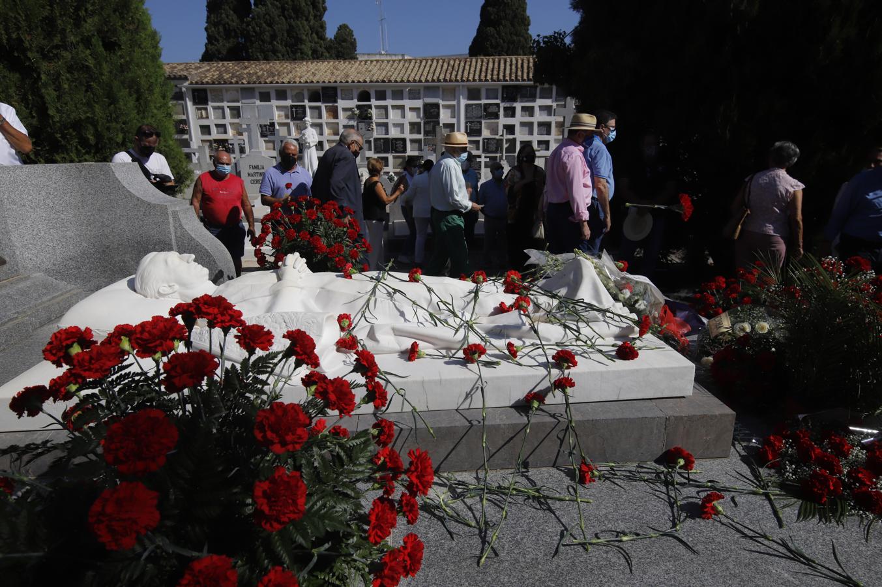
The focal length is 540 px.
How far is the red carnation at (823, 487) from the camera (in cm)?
211.9
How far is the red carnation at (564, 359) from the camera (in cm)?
235.7
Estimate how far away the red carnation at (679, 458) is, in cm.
232.4
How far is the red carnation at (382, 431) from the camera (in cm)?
170.7
